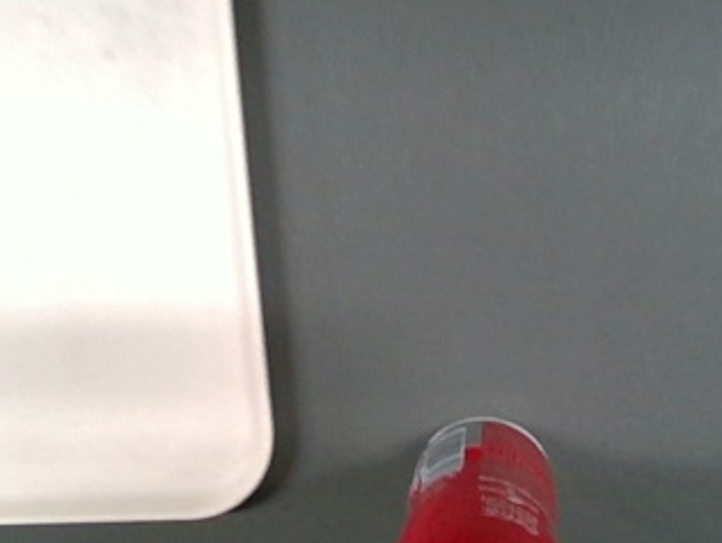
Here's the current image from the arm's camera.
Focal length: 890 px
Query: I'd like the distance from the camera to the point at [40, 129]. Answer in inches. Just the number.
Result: 13.1
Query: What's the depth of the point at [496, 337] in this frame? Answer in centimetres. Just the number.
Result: 32.0
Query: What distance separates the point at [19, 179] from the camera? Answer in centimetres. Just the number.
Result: 33.6
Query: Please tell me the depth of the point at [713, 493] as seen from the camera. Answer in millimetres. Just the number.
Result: 316
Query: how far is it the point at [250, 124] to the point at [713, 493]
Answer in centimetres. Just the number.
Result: 21.7
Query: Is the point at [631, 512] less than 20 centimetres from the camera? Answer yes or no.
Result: No.
